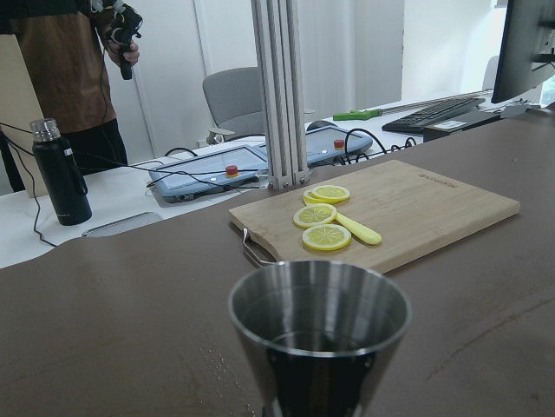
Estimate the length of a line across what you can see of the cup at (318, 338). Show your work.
Actual span: about 6.4 cm
Endpoints: (241, 338), (401, 338)
Span in the image = 401 - 241 = 160 px
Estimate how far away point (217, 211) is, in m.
0.639
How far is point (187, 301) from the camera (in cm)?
44.0
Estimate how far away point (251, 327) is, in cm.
18.0
